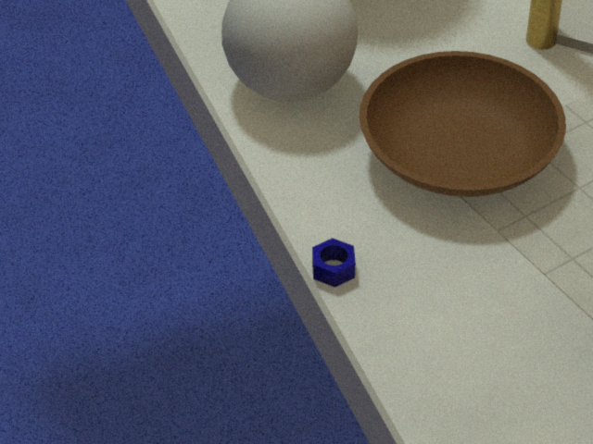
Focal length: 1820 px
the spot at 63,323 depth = 153.3 cm
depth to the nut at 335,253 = 70.1 cm
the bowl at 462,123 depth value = 75.3 cm
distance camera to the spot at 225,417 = 146.3 cm
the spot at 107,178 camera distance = 165.5 cm
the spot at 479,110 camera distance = 75.8 cm
